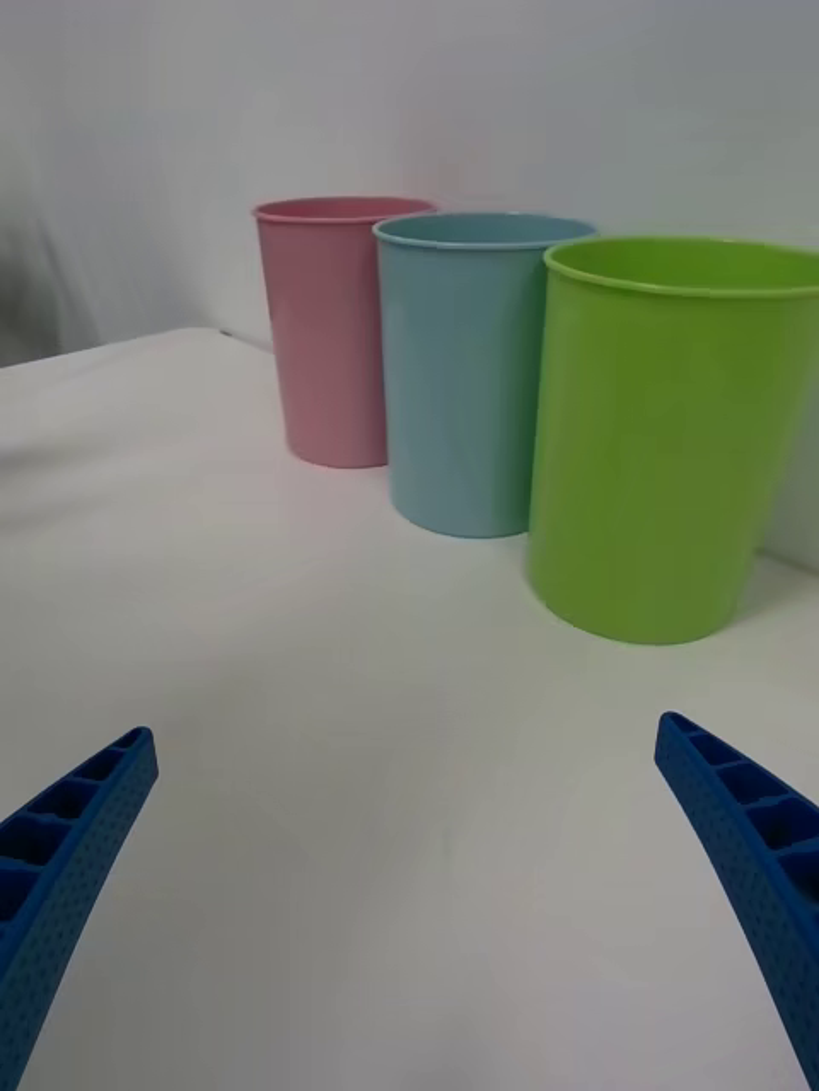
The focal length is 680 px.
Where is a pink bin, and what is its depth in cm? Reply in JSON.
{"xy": [333, 333], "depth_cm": 57.3}
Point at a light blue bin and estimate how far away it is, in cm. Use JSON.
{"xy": [470, 377], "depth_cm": 47.4}
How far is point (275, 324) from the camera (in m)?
0.606
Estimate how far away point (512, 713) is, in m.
0.387
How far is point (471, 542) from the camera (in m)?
0.537
